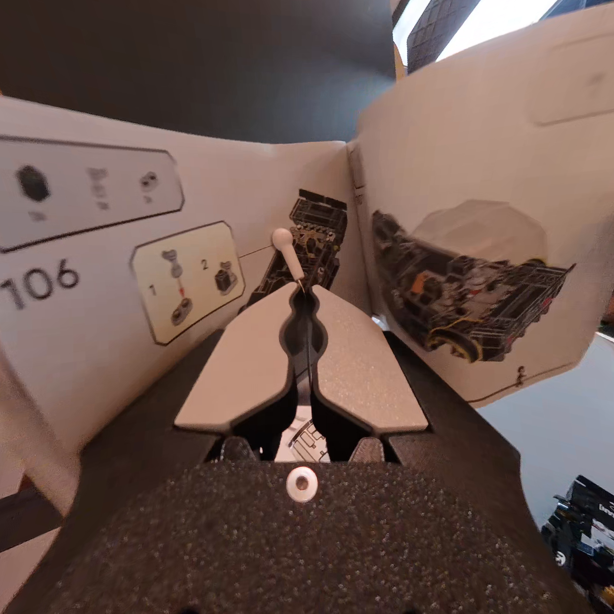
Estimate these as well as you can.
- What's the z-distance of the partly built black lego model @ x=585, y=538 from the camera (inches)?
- approximately 8.2 in
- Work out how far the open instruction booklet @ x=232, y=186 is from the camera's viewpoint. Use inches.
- approximately 4.1 in
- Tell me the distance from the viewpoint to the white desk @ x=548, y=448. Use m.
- approximately 0.297 m
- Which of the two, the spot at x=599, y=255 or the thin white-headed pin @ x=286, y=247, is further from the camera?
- the thin white-headed pin @ x=286, y=247
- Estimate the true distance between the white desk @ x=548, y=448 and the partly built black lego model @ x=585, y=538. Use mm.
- approximately 107 mm
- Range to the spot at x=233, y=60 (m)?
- approximately 0.111 m
